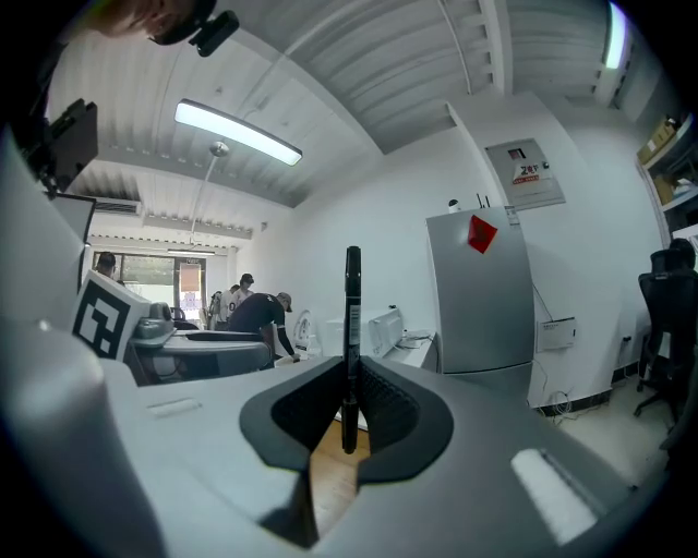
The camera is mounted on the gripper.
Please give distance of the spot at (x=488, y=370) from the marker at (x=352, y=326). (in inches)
About 37.5 in, straight-line.

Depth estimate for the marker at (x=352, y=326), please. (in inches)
I'd say 4.0 in.

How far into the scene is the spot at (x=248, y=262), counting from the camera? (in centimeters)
Roughly 363.9 cm from the viewpoint.

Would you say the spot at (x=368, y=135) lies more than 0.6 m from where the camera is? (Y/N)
Y

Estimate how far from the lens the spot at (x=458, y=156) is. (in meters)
1.125 m, roughly.

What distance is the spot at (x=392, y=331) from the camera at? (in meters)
Close to 0.922 m.

